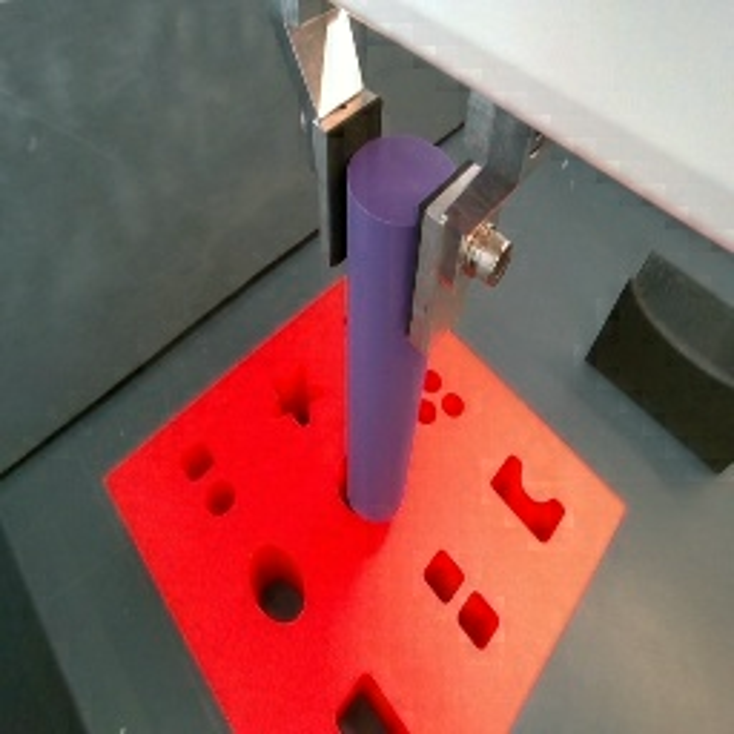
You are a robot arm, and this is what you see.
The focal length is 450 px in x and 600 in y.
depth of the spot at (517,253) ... 45.4 centimetres
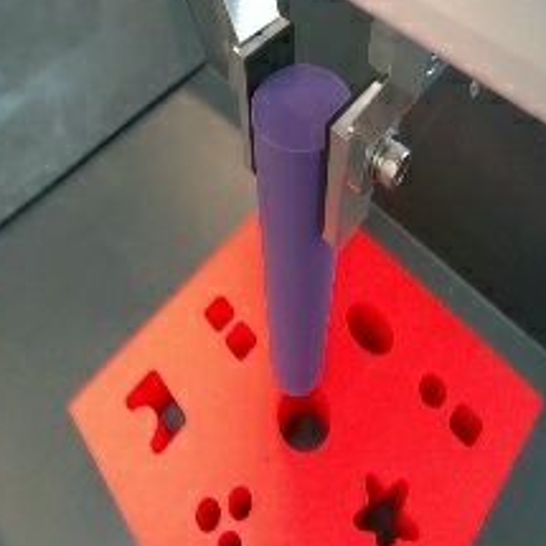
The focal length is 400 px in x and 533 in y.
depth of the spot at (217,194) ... 42.3 centimetres
